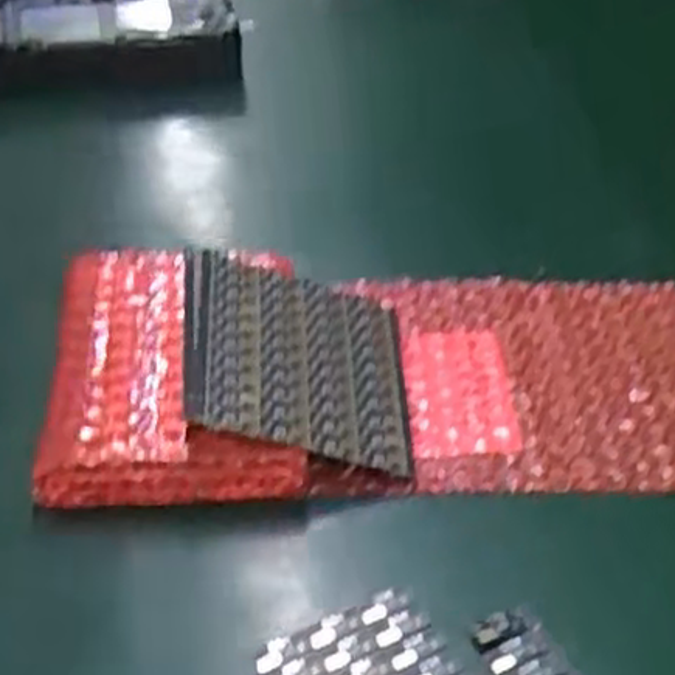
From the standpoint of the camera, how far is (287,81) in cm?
89.6

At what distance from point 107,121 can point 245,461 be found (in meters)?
0.31

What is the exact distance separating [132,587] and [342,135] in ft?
2.06

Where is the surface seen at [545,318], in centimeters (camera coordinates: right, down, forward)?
(9.1, -0.8, 50.1)

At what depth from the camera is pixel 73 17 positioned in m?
0.67

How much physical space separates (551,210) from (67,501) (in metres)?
0.73

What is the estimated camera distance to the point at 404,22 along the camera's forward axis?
822mm

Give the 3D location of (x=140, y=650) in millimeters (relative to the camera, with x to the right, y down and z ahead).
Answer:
(-66, 105, 382)

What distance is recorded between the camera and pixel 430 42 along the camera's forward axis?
849 mm

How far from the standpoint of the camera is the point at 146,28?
0.67m

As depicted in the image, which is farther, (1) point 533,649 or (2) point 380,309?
(2) point 380,309

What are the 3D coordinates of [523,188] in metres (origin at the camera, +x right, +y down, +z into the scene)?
(0.168, -0.133, 1.038)

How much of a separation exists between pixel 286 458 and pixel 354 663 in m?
0.08

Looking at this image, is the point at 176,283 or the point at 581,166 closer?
the point at 176,283

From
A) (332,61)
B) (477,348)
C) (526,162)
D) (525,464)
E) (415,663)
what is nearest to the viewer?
(415,663)

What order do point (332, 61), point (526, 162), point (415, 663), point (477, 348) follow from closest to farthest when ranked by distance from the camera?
point (415, 663)
point (477, 348)
point (332, 61)
point (526, 162)

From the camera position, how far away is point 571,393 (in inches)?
18.45

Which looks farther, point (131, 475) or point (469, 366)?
point (469, 366)

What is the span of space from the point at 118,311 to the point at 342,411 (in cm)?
10.8

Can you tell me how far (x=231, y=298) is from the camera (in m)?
0.49

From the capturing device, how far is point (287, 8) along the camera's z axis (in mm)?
804

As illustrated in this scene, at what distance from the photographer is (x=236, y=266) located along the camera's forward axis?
1.572 feet

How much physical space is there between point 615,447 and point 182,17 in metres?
0.36
